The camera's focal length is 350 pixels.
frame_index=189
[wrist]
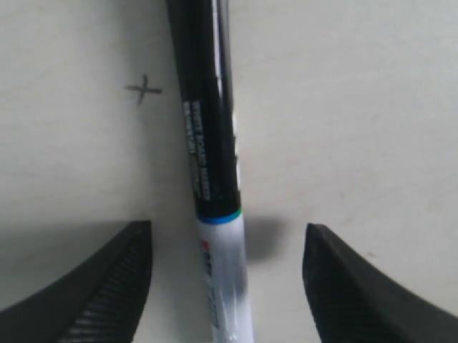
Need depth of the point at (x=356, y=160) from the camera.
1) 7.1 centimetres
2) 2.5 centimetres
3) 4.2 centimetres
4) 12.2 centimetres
4
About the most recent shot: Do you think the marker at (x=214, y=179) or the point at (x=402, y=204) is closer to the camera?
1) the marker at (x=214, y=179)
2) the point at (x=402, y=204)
1
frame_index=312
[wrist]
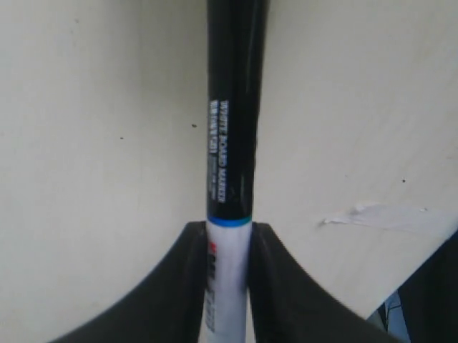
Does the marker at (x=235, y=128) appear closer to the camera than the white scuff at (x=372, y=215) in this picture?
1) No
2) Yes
2
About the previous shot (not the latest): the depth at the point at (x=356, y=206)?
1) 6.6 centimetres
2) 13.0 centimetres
2
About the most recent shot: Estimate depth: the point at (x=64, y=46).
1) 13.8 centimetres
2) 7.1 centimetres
1
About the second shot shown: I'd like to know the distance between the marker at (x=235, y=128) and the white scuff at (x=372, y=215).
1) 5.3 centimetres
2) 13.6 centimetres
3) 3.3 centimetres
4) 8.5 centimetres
2
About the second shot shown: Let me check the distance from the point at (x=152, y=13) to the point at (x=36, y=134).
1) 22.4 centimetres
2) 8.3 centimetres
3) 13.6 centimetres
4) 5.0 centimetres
2
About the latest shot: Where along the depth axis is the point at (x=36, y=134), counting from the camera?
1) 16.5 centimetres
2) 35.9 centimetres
1
